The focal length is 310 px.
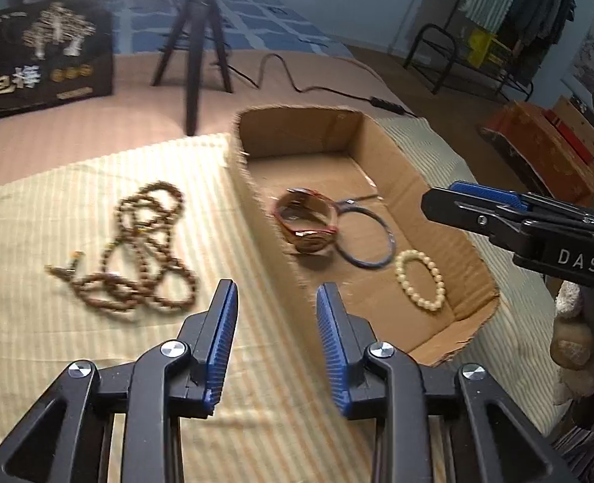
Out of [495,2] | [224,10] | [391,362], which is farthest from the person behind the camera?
[495,2]

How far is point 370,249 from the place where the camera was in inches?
11.59

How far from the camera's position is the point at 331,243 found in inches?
11.27

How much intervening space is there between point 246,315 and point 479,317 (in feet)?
0.64

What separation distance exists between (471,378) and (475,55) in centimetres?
226.2

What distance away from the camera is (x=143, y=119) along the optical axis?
321 millimetres

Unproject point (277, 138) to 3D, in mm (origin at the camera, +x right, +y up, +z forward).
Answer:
(-20, 106, 311)

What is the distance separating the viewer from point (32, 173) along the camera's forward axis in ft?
0.75

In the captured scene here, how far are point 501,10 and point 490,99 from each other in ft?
2.89

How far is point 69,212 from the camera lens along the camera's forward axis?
0.22 m

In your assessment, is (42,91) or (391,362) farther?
(42,91)

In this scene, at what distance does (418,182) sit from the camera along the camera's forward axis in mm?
299

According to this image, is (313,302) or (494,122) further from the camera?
(494,122)

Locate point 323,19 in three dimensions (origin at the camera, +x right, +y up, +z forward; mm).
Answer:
(181, 1291, 1500)

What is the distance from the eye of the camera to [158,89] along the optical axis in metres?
0.37

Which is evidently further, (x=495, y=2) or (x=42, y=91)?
(x=495, y=2)

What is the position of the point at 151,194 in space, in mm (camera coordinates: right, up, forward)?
(-133, 42, 262)

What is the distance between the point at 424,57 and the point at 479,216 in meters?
2.39

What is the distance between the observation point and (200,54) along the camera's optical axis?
289 mm

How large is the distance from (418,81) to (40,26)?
192.8 cm

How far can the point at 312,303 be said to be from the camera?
18.1cm

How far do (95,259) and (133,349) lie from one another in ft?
0.27

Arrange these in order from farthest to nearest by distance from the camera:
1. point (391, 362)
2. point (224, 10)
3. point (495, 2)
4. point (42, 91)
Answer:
point (495, 2) → point (224, 10) → point (42, 91) → point (391, 362)
